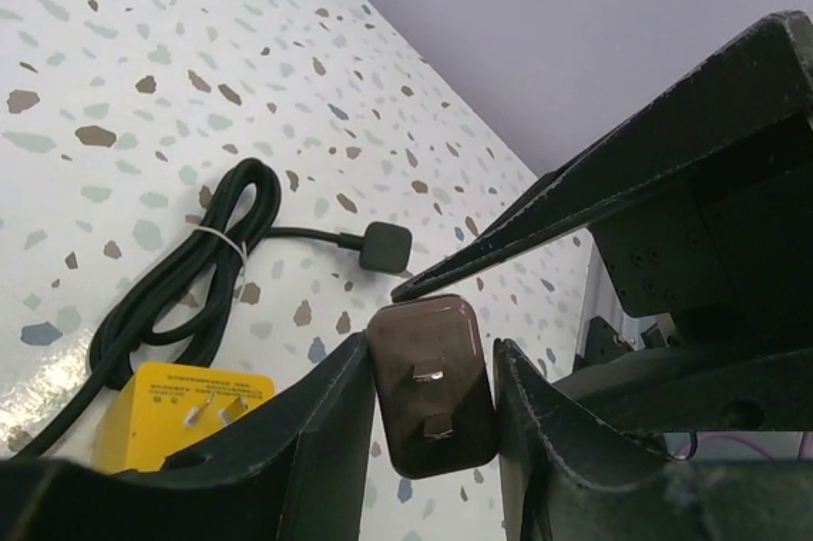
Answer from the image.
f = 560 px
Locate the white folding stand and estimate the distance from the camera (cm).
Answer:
can't see any white folding stand
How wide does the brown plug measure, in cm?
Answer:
2.6
